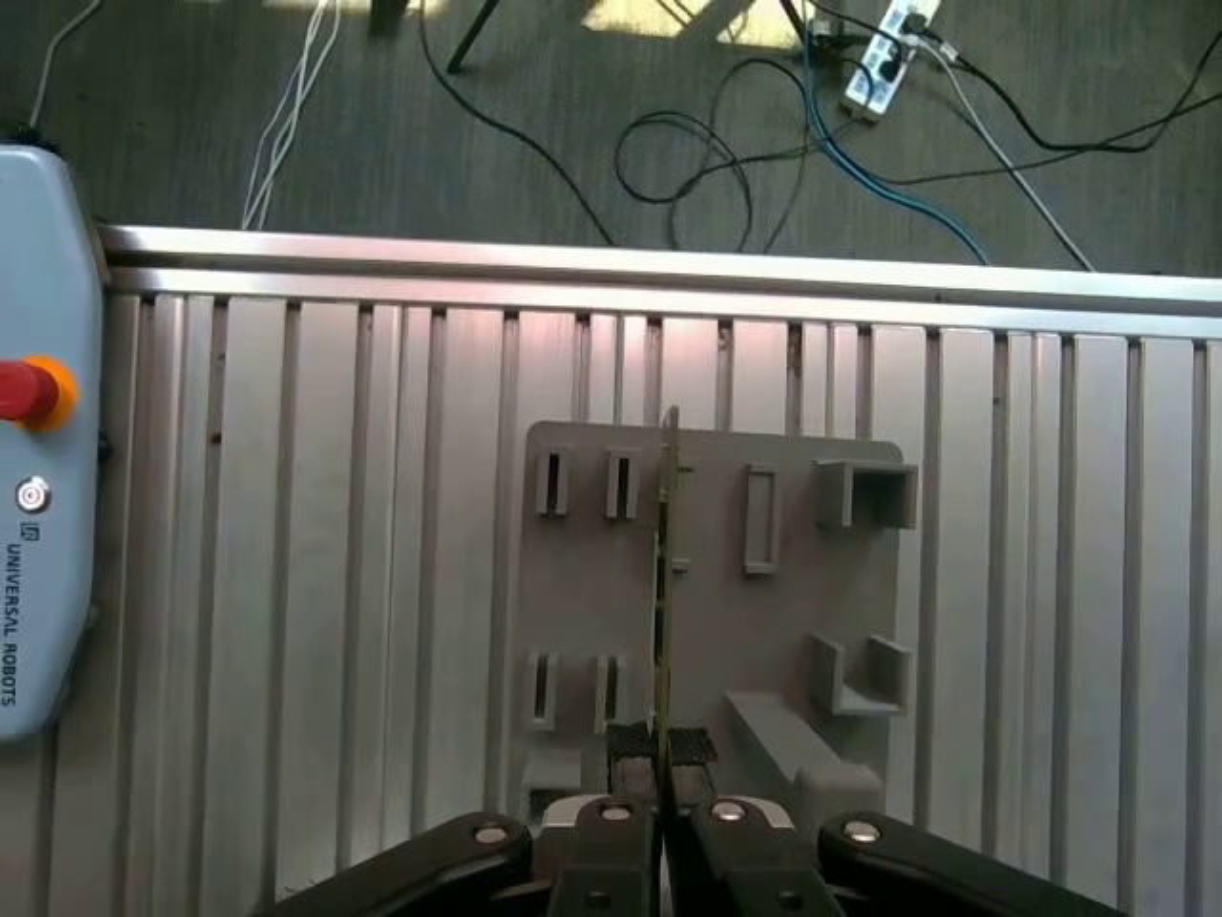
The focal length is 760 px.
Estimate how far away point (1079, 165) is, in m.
1.30
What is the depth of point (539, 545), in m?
0.41
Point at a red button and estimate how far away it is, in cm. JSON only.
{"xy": [27, 386], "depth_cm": 34.9}
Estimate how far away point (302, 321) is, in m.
0.41
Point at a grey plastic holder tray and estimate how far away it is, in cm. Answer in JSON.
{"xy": [787, 663], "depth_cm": 41.0}
